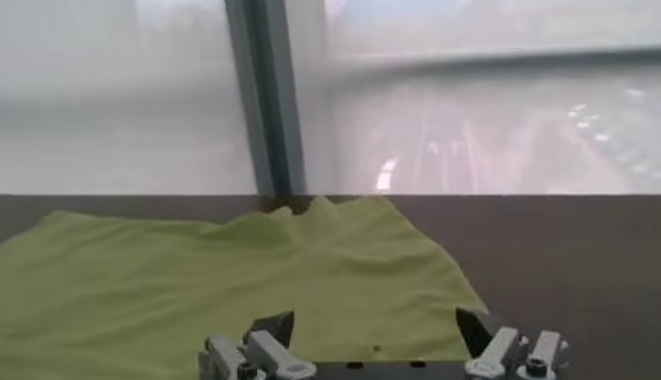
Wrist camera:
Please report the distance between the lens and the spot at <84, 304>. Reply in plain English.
Seen from the camera, the spot at <84, 304> lies at a depth of 0.319 m.
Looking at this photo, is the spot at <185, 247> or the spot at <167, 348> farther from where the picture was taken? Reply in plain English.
Seen from the camera, of the spot at <185, 247> and the spot at <167, 348> the further one is the spot at <185, 247>.
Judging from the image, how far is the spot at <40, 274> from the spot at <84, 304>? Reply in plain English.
The distance from the spot at <40, 274> to the spot at <84, 304> is 0.066 m.
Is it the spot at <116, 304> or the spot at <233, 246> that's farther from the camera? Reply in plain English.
Between the spot at <116, 304> and the spot at <233, 246>, the greater distance from the camera belongs to the spot at <233, 246>.
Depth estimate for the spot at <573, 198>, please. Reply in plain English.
The spot at <573, 198> sits 0.414 m from the camera.
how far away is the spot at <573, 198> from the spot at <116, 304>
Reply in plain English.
The real-world distance between the spot at <116, 304> and the spot at <573, 198> is approximately 0.409 m.
